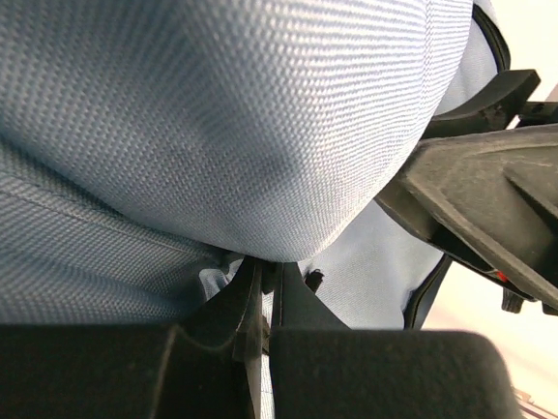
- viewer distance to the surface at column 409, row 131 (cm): 9.9
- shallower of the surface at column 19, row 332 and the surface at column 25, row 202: surface at column 19, row 332
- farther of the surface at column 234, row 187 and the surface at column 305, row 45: surface at column 234, row 187
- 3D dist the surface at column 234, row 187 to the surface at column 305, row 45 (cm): 3.5
